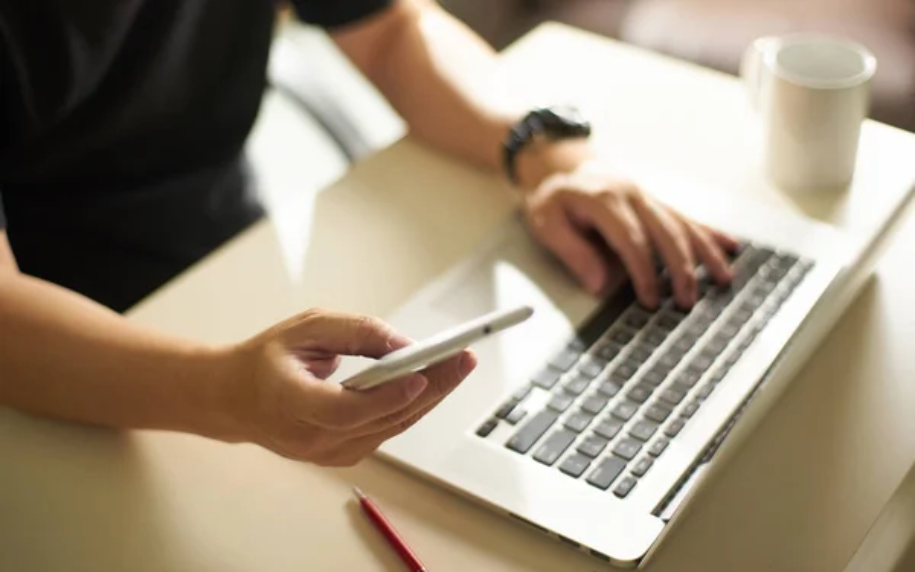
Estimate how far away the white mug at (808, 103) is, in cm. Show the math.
Edge pixels: (808, 34), (808, 191)
Real size ≈ 13.7 cm
Size in the image = 191 − 34 = 157 px
Focal length ≈ 1160 px
Distance from the camera = focal length × real size ÷ size in the image = 1160 × 13.7 ÷ 157 = 101.2 cm
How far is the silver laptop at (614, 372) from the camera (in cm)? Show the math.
Edge pixels: (727, 196), (507, 514)
Real size ≈ 27.2 cm
Size in the image = √((727 − 507)² + (514 − 196)²) = 387 px
Distance from the camera = focal length × real size ÷ size in the image = 1160 × 27.2 ÷ 387 = 81.5 cm
